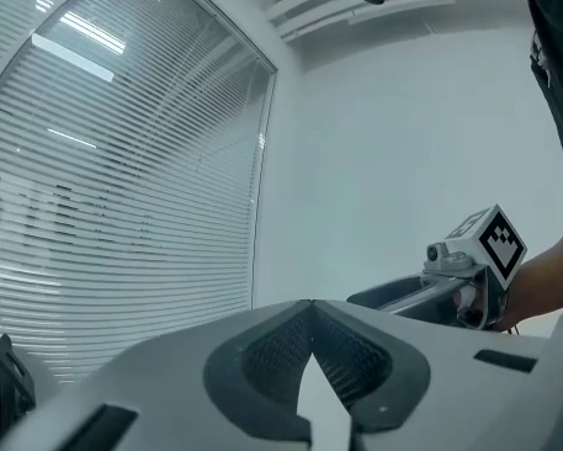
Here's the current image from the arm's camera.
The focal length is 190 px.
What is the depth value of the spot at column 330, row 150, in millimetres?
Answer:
995 mm
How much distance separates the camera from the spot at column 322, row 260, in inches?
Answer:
36.9 in
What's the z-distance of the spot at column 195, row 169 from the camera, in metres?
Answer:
0.765 m
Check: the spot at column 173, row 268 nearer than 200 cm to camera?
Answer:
yes
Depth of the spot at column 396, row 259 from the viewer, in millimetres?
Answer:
745 mm
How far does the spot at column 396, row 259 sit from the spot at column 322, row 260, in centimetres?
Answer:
36.6 cm
